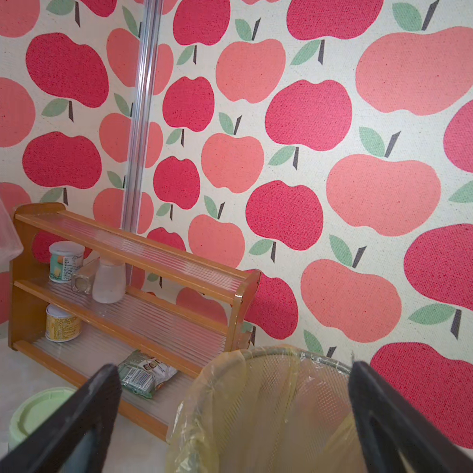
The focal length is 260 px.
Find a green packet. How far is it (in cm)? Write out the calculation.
Location: (144, 371)
Edge pixels: (120, 362), (162, 385)
Apparent span = sqrt((162 - 120)^2 + (385 - 362)^2) = 48 px
True span: about 10.4 cm
Distance from the camera = focal length * true span / apparent span = 260 * 10.4 / 48 = 56.3 cm
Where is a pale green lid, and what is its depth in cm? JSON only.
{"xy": [36, 409], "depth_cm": 34.3}
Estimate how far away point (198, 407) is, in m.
0.225
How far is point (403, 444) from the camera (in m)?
0.072
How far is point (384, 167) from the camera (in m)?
0.496
